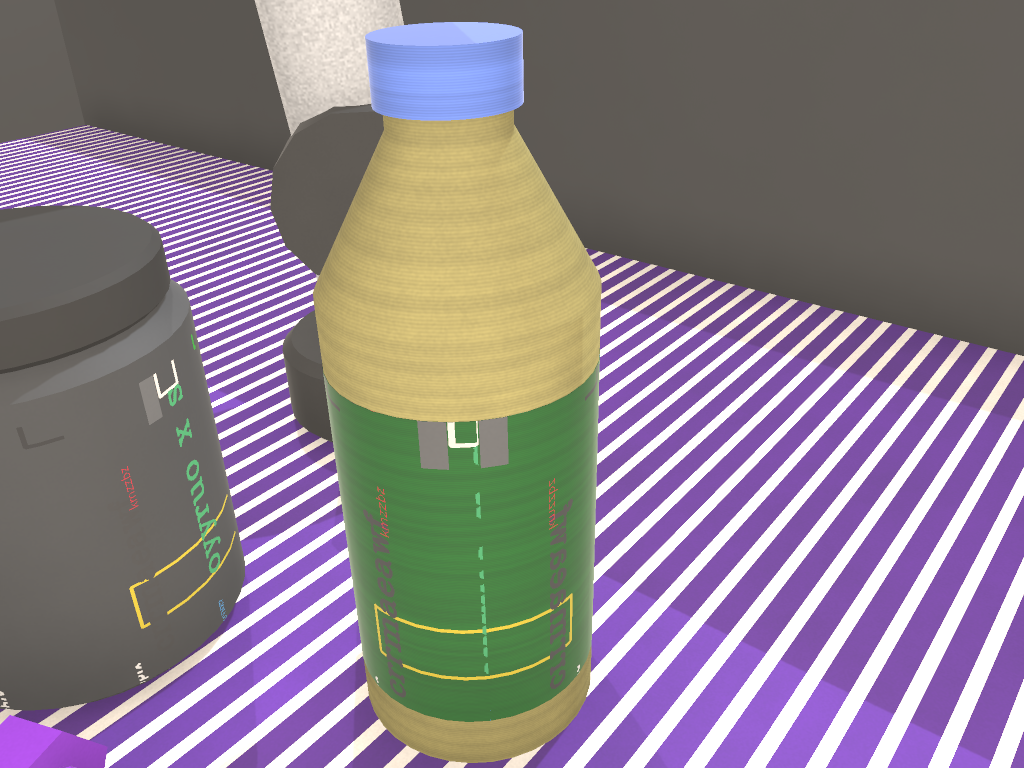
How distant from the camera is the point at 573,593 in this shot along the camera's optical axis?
217mm

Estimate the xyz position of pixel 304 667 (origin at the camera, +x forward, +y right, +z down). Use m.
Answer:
(0.257, -0.059, 0.080)

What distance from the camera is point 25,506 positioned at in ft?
0.687

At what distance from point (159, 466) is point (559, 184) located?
0.361 metres

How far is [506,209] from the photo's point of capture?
6.84 inches

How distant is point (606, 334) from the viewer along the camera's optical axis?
0.439m

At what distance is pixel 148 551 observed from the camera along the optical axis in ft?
0.764

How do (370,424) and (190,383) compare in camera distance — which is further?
(190,383)

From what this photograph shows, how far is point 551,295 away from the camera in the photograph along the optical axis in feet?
0.583

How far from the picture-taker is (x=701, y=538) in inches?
11.92

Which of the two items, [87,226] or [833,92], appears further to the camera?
[833,92]

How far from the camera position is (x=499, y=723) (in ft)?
0.729

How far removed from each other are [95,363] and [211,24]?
56.2 centimetres

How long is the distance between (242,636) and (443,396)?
13.4cm

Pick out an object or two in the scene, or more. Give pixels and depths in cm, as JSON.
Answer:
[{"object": "bottle", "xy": [463, 405], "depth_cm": 17.7}]

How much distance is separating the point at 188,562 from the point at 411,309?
0.389 ft

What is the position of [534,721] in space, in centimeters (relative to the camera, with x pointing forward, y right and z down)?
(22.6, 0.6, 8.4)

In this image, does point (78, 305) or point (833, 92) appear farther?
point (833, 92)
